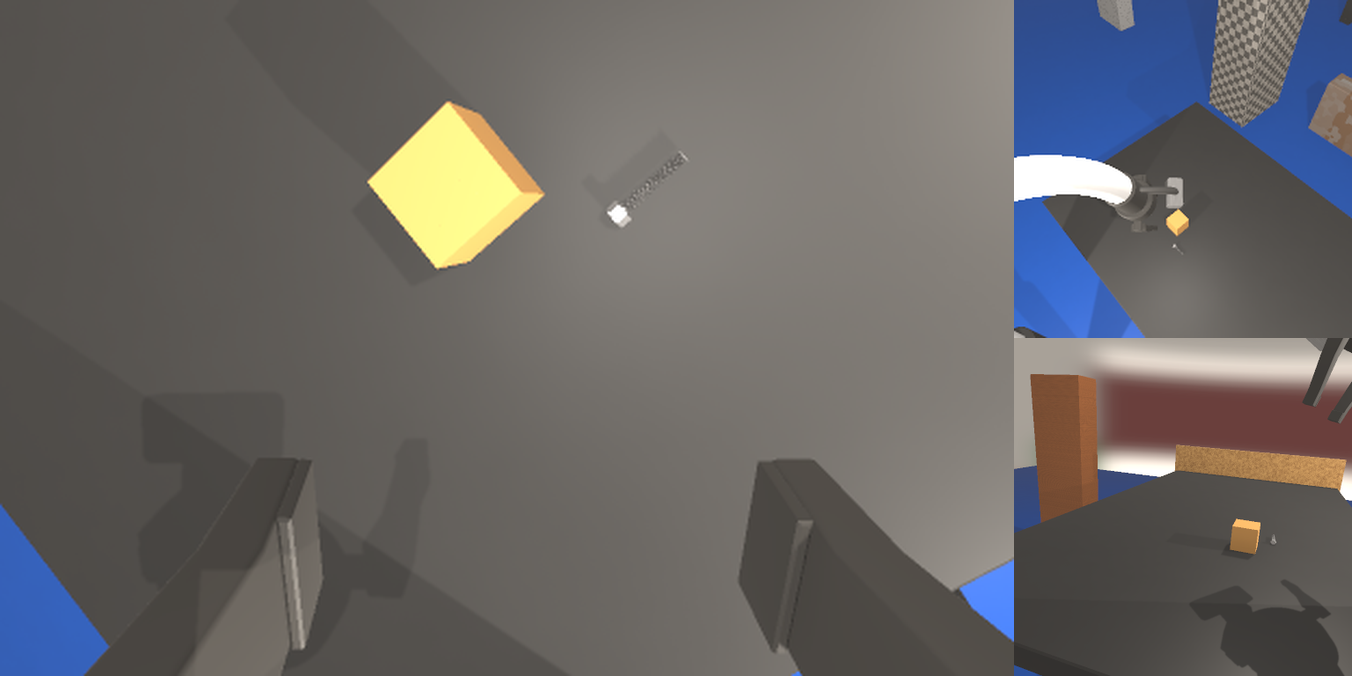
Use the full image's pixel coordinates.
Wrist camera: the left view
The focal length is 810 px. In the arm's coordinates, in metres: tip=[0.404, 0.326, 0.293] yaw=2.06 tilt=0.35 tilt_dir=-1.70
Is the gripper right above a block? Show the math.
Block: at (455, 187)
Where the gripper would land: (653, 318)
Gap right in the image: about -0.077 m
Gap up in the image: about 0.057 m
Image right, in the arm's axes = (cos(yaw), sin(yaw)) = (cos(2.06), sin(2.06)) = (-0.470, 0.883)
Image up, in the arm's axes = (-sin(yaw), cos(yaw)) = (-0.883, -0.470)
Move = gap right * image right + gap up * image up = -0.077 * (-0.470, 0.883) + 0.057 * (-0.883, -0.470) = (-0.014, -0.095) m
Goal = tip + move = (0.404, 0.326) + (-0.014, -0.095) = (0.390, 0.231) m
Distance to move = sqrt((-0.014)^2 + (-0.095)^2) = 0.096 m
Lined up (within 0.02 m)? 0.096 >= 0.02, so no
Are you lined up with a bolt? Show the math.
Bolt: at (626, 208)
Where the gripper would land: (653, 318)
Gap right in the image: about -0.013 m
Gap up in the image: about 0.048 m
Image right, in the arm's axes = (cos(yaw), sin(yaw)) = (cos(2.06), sin(2.06)) = (-0.470, 0.883)
Image up, in the arm's axes = (-sin(yaw), cos(yaw)) = (-0.883, -0.470)
Move = gap right * image right + gap up * image up = -0.013 * (-0.470, 0.883) + 0.048 * (-0.883, -0.470) = (-0.036, -0.034) m
Goal = tip + move = (0.404, 0.326) + (-0.036, -0.034) = (0.368, 0.292) m
Distance to move = sqrt((-0.036)^2 + (-0.034)^2) = 0.050 m
Lined up (within 0.02 m)? 0.050 >= 0.02, so no
